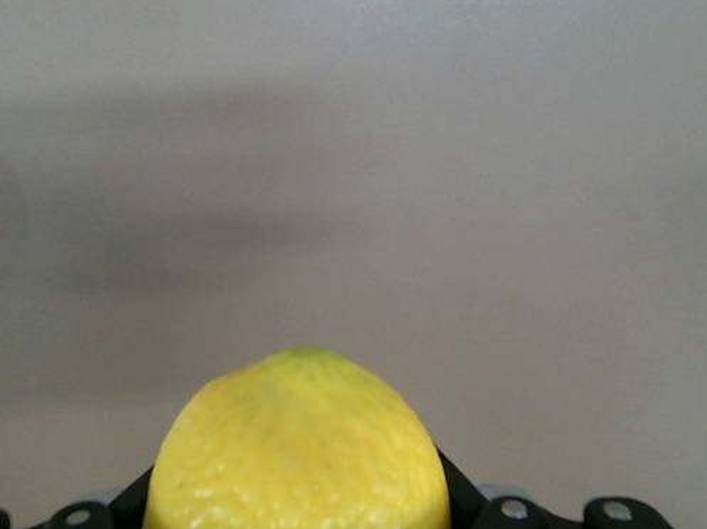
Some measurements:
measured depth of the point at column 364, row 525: 11.4 cm
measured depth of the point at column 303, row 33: 43.5 cm
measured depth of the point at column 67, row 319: 52.8 cm
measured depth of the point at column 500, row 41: 44.5 cm
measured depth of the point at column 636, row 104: 47.2 cm
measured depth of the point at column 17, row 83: 43.8 cm
